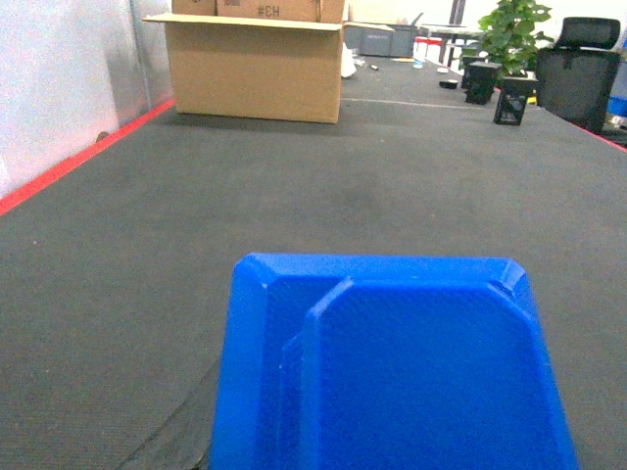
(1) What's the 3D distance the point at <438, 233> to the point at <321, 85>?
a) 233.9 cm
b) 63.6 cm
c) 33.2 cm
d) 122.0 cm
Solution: b
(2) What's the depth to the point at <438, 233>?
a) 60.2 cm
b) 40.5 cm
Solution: a
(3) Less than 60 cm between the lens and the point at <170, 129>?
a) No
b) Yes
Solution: a
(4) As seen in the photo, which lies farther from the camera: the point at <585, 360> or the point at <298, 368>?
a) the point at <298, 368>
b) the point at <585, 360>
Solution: b
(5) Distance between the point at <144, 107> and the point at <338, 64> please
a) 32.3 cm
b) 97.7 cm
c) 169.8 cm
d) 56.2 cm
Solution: d
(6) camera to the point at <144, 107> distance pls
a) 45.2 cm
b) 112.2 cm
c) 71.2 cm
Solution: b
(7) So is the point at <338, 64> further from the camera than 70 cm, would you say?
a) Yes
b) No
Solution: a
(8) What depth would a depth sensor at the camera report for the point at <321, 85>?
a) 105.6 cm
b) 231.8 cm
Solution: a
